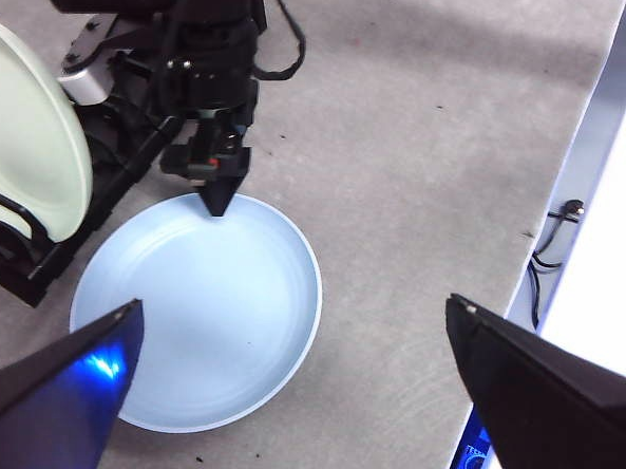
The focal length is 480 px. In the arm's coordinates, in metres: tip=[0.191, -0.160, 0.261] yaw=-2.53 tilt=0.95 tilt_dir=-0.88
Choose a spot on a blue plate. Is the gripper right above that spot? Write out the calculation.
Blue plate: pixel (198, 311)
Where the gripper would land: (337, 450)
Offset right in the image ≈ -0.109 m
Offset up in the image ≈ 0.107 m
Image right, in the arm's axes = (cos(yaw), sin(yaw)) = (cos(-2.53), sin(-2.53)) = (-0.819, -0.574)
Image up, in the arm's axes = (-sin(yaw), cos(yaw)) = (0.574, -0.819)
Move = offset right · image right + offset up · image up = -0.109 · (-0.819, -0.574) + 0.107 · (0.574, -0.819) = (0.151, -0.025) m
Goal = tip + move = (0.191, -0.160) + (0.151, -0.025) = (0.342, -0.185) m
Distance to move = √(0.151² + (-0.025)²) = 0.153 m
Lined up (within 0.02 m)? 0.153 ≥ 0.02, so no
